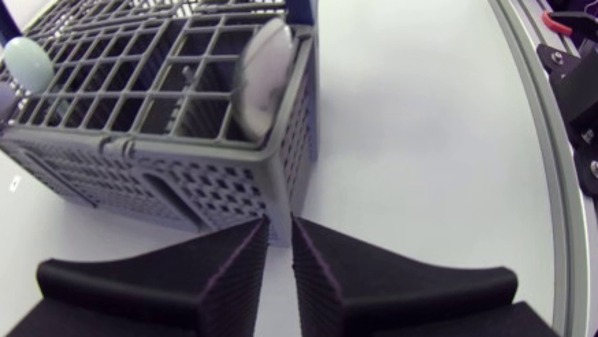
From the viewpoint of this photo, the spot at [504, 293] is 4 centimetres away.
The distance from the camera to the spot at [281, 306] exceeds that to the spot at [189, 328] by 14 centimetres.
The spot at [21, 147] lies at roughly 13 centimetres from the camera.
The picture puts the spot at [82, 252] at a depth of 20 centimetres.
